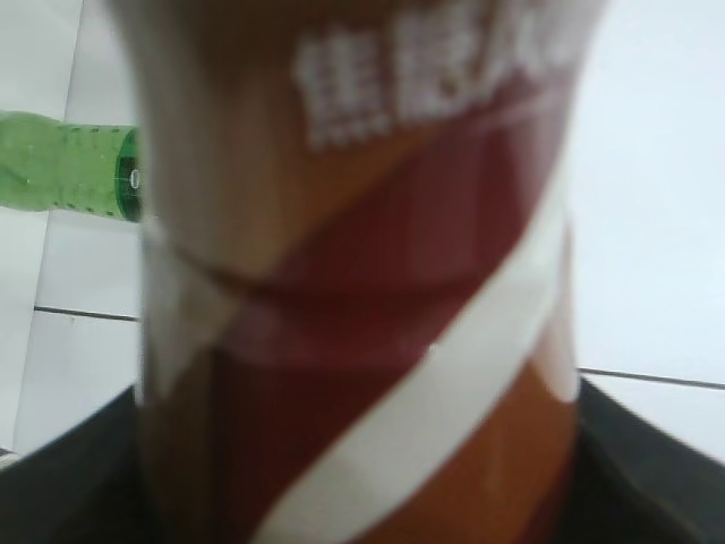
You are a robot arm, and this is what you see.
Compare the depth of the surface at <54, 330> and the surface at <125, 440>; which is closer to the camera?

surface at <125, 440>

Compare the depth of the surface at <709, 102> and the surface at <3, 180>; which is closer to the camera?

surface at <3, 180>

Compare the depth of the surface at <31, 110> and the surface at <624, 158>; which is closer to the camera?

surface at <31, 110>

